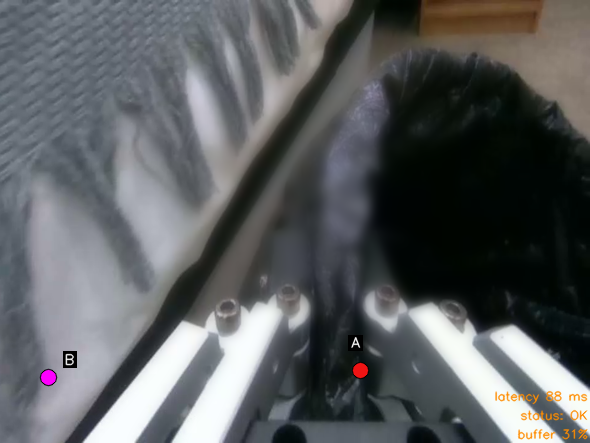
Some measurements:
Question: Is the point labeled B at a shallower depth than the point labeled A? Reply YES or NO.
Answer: NO

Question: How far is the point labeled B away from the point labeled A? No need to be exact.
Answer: About 20 cm

